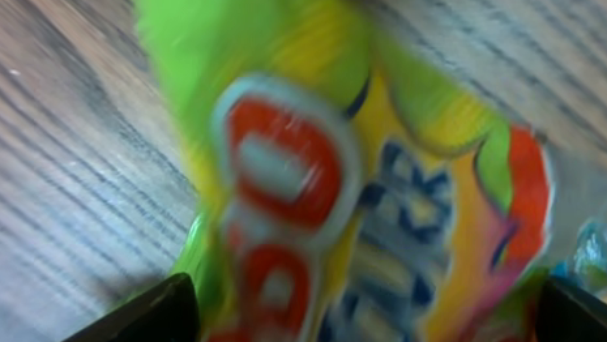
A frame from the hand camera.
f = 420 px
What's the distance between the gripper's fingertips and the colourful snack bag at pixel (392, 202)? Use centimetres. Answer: 2.2 centimetres.
